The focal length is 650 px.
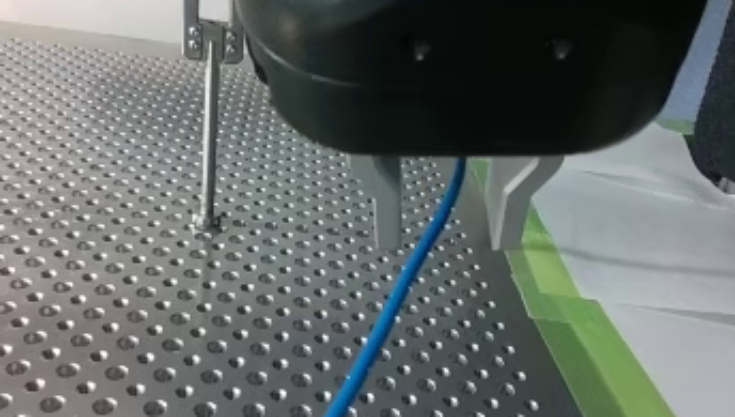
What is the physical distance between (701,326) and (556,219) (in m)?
0.141

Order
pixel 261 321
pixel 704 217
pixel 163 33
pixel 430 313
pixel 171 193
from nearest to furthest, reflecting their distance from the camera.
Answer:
pixel 261 321, pixel 430 313, pixel 171 193, pixel 704 217, pixel 163 33

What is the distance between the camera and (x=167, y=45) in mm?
737

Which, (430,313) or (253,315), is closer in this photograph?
(253,315)

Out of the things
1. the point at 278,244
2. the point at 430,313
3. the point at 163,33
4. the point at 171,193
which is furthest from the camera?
the point at 163,33

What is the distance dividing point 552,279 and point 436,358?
126 mm

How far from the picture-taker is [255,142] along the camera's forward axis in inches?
21.32

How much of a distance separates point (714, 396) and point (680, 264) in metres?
0.163

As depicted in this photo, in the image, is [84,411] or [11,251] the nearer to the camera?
[84,411]

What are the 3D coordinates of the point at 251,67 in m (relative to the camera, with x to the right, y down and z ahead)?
(-0.127, -0.154, 0.719)

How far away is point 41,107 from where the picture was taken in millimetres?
532

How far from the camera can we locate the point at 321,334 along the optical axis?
331mm

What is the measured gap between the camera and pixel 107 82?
608 millimetres

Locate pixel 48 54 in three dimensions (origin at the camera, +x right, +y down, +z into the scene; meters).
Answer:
(-0.311, -0.150, 0.651)

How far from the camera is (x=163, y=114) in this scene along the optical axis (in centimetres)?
55.9

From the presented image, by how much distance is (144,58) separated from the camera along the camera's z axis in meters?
0.684

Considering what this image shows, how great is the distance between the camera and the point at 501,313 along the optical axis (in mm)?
371

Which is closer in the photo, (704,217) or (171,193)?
(171,193)

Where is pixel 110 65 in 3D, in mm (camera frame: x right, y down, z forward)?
(-251, -140, 649)

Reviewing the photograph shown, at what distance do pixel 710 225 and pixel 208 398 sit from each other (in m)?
0.483

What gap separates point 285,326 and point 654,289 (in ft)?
0.840

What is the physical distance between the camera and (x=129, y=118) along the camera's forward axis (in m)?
0.543

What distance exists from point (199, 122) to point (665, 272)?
0.387 m
